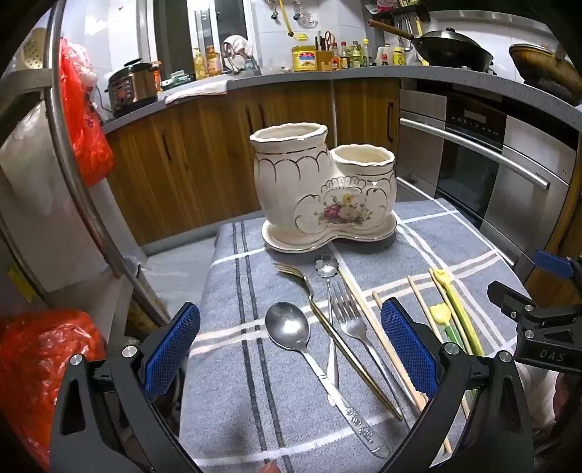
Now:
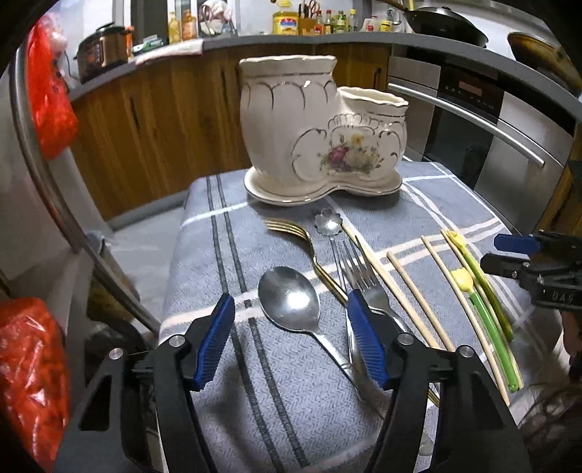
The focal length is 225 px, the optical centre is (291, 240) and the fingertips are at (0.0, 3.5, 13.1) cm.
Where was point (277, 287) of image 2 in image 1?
[278, 317]
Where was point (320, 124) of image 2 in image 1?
[314, 190]
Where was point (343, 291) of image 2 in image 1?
[329, 322]
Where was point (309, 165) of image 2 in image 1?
[308, 222]
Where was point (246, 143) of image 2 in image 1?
[260, 201]
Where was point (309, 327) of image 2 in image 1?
[299, 347]
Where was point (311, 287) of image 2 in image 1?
[304, 318]
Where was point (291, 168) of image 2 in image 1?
[294, 225]
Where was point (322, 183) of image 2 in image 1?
[323, 233]
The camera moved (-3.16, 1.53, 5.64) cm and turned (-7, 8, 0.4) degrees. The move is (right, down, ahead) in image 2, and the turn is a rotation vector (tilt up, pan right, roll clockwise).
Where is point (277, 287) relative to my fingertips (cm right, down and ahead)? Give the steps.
Match in image 1: (278, 317)
Lens distortion: small
Without the rotation = (278, 317) rotated by (7, -8, -0.4) degrees = (247, 289)
Shift in x = 247 - 277 = -30 px
Pixels from centre = 247 - 291 = -44 px
Depth = (focal length · move right - pixels from centre · move ahead) / shift = (225 · (-3.16) - (-44) · 5.64) / (-30) = (-711 - (-248.16)) / (-30) = -462.84 / (-30) = 15.4 cm
Right of the camera = (x - centre x) · depth / focal length = (277 - 291) · 15.4 / 225 = -1.0 cm
Down from the camera = (y - centre y) · depth / focal length = (287 - 240) · 15.4 / 225 = 3.2 cm
Offset = (right, down, depth) - fingertips = (-1.0, 3.2, 15.4) - (0.0, 3.5, 13.1) = (-1.0, -0.3, 2.3) cm
Between the fingers? no
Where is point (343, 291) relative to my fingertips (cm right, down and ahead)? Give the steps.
Match in image 1: (329, 322)
Lens distortion: small
Without the rotation = (329, 322) rotated by (7, -8, -0.4) degrees = (297, 291)
Shift in x = 297 - 343 = -46 px
Pixels from centre = 297 - 291 = 6 px
Depth = (focal length · move right - pixels from centre · move ahead) / shift = (225 · (-3.16) - 6 · 5.64) / (-46) = (-711 - 33.84) / (-46) = -744.84 / (-46) = 16.2 cm
Right of the camera ≈ 3.9 cm
Down from the camera ≈ 3.8 cm
Offset = (right, down, depth) - fingertips = (3.9, 3.8, 16.2) - (0.0, 3.5, 13.1) = (3.9, 0.3, 3.1) cm
Between the fingers? no
